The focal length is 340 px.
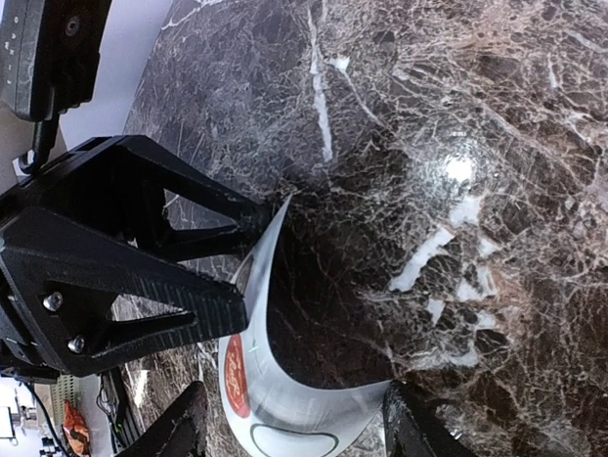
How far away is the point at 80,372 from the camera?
0.324 ft

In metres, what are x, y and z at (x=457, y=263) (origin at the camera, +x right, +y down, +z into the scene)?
(0.043, 0.010, 0.087)

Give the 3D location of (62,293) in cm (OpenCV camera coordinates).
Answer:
(-7.7, 2.1, 8.7)

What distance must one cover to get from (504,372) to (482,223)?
0.041 metres

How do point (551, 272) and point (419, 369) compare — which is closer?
point (551, 272)

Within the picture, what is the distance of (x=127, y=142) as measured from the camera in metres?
0.135

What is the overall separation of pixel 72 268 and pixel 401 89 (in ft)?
0.383

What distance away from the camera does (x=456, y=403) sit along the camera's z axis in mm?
81

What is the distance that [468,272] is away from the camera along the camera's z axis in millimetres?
85

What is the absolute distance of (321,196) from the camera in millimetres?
127

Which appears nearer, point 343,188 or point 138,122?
point 343,188

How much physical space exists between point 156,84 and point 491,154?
32.9 centimetres

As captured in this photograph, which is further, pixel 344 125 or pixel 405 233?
pixel 344 125

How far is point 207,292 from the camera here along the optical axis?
0.092 m

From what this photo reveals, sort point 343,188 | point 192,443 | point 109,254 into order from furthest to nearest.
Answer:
1. point 343,188
2. point 109,254
3. point 192,443

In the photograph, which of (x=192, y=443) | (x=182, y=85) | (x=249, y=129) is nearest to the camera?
(x=192, y=443)

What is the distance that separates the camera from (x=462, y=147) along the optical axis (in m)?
0.088

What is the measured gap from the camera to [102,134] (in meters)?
0.399

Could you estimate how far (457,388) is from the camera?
8.2 centimetres

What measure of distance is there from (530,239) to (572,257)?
0.013 m

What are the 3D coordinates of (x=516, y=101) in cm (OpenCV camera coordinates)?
(6.0, -3.5, 7.6)

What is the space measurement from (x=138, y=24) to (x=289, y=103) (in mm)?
365

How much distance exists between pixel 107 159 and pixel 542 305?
0.168 m
